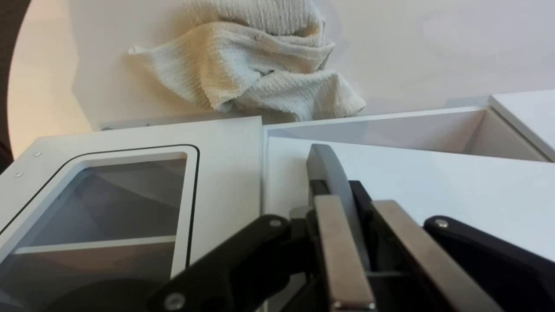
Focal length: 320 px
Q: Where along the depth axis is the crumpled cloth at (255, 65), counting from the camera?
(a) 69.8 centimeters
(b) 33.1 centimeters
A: b
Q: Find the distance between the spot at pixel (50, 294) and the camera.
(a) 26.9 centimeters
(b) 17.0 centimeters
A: a
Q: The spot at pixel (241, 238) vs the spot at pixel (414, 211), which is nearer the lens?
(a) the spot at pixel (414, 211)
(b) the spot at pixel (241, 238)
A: b
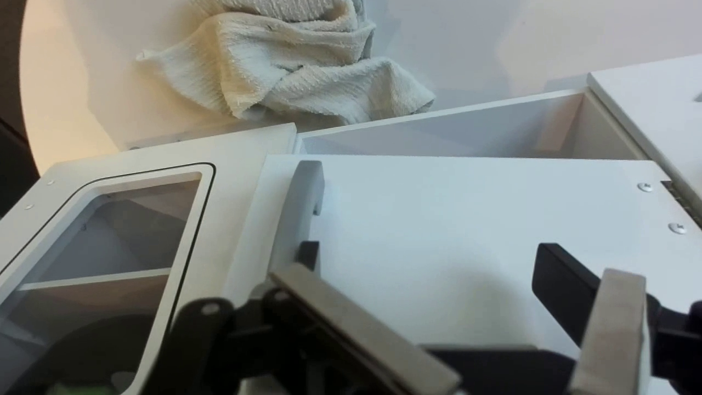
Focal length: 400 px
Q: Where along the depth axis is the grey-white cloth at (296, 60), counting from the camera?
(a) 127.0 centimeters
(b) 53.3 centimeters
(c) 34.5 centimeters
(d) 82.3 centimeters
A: c
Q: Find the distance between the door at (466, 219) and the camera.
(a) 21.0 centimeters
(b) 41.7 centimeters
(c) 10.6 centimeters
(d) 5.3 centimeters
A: a
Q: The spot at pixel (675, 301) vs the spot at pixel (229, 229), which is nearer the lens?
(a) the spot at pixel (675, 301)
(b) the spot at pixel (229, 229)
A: a
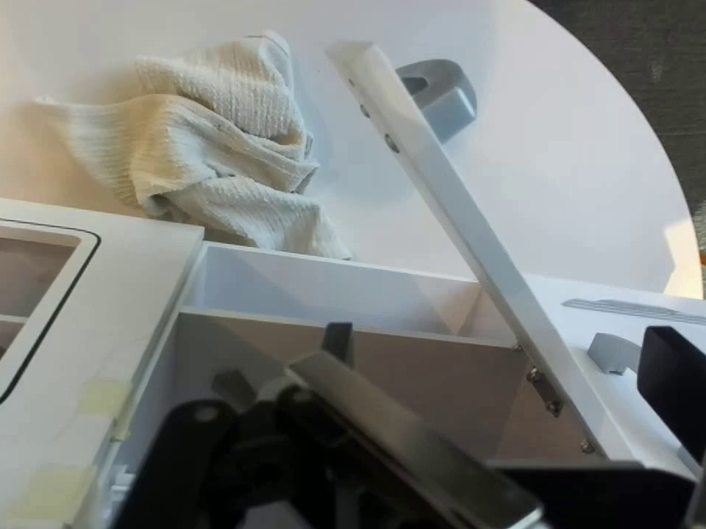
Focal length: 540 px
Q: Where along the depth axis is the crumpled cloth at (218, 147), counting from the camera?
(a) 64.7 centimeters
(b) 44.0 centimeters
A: b
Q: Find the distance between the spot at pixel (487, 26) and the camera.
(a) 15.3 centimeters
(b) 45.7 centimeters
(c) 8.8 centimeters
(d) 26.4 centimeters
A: b
